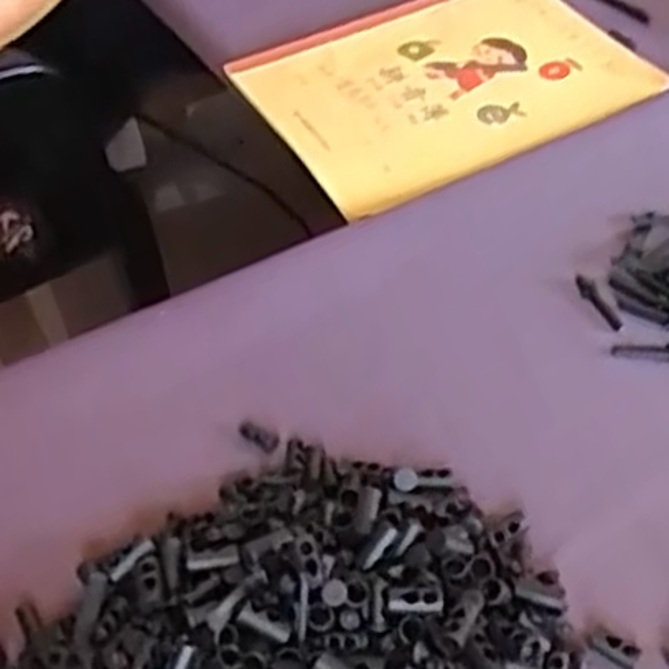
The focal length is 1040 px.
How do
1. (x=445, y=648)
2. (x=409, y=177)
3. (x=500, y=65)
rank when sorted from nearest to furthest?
(x=445, y=648) < (x=409, y=177) < (x=500, y=65)

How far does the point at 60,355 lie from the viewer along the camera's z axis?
44.6 cm

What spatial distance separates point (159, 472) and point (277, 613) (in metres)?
0.089

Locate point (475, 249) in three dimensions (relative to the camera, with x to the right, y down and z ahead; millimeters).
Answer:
(66, -40, 486)

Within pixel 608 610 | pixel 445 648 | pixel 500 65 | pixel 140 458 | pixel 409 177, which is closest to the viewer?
pixel 445 648

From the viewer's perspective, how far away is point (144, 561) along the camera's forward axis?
0.365 m

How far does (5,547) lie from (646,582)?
0.778 feet

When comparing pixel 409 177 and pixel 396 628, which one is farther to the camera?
pixel 409 177

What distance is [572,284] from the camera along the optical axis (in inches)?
18.88

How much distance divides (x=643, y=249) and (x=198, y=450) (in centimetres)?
23.4

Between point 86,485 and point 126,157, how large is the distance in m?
0.894

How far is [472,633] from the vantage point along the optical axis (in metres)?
0.340

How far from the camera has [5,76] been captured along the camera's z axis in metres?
0.663

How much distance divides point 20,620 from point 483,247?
0.844 feet

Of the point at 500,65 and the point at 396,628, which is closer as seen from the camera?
the point at 396,628

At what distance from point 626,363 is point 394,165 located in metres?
0.173

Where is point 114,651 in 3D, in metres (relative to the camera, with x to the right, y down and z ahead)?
(-0.072, 0.104, 0.343)

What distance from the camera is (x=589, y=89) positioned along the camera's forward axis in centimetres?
59.1

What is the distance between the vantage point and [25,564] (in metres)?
0.383

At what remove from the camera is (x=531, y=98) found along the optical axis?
58.8 centimetres

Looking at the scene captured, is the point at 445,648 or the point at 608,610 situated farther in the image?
the point at 608,610

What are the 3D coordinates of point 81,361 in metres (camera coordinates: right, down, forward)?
(-0.106, 0.012, 0.442)

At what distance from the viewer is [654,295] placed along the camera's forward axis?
18.58 inches
